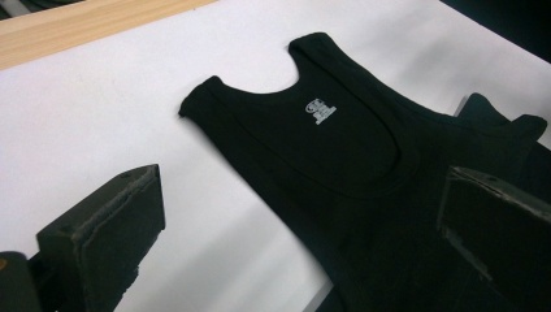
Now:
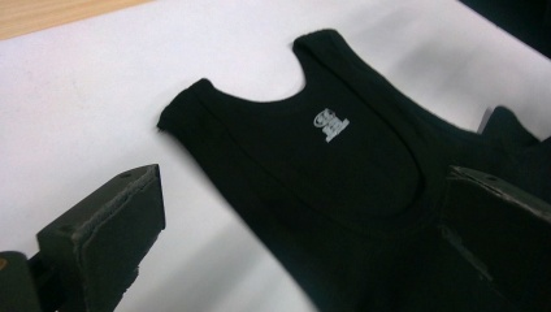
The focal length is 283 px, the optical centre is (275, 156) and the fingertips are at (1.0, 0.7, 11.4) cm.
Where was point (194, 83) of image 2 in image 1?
[207, 80]
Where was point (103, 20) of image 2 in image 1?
[133, 32]
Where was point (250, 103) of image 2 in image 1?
[252, 95]
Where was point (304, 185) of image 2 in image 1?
[297, 158]
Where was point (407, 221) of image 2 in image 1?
[383, 185]
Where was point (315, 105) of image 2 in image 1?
[307, 96]
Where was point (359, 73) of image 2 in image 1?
[345, 68]
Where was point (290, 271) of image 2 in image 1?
[290, 227]
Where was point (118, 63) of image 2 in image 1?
[146, 65]
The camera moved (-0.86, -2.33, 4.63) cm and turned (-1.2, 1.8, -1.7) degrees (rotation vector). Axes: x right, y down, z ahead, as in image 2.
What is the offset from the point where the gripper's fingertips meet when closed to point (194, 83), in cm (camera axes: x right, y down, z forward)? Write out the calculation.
Match in image 1: (207, 80)
Lens distortion: small
Corrected for the turn = (207, 80) rotated by (1.2, -1.8, 1.7) degrees = (199, 71)
Disparity in y = 71 - 83 = -12 px
Pixels from centre = 71 - 156 = -85 px
Depth = (focal length * move down - pixels from centre * move ahead) / disparity = (283 * (-2.33) - (-85) * 4.63) / (-12) = (-659.39 - (-393.55)) / (-12) = -265.84 / (-12) = 22.2 cm
Right of the camera = (x - centre x) * depth / focal length = (194 - 275) * 22.2 / 283 = -6.4 cm
Down from the camera = (y - centre y) * depth / focal length = (83 - 156) * 22.2 / 283 = -5.7 cm
From the fingertips = (right, down, depth) - fingertips = (-6.4, -5.7, 22.2) - (1.0, 0.7, 11.4) = (-7.4, -6.4, 10.8) cm
Between the fingers? no
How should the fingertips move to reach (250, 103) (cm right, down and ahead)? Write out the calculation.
Match in image 1: (252, 95)
Lens distortion: small
Corrected for the turn = (252, 95) rotated by (1.2, -1.8, 1.7) degrees = (245, 88)
Disparity in y = 88 - 103 = -15 px
Pixels from centre = 88 - 156 = -68 px
Depth = (focal length * move down - pixels from centre * move ahead) / disparity = (283 * (-2.33) - (-68) * 4.63) / (-15) = (-659.39 - (-314.84)) / (-15) = -344.55 / (-15) = 23.0 cm
Right of the camera = (x - centre x) * depth / focal length = (250 - 275) * 23.0 / 283 = -2.0 cm
Down from the camera = (y - centre y) * depth / focal length = (103 - 156) * 23.0 / 283 = -4.3 cm
From the fingertips = (right, down, depth) - fingertips = (-2.0, -4.3, 23.0) - (1.0, 0.7, 11.4) = (-3.0, -5.0, 11.6) cm
Between the fingers? no
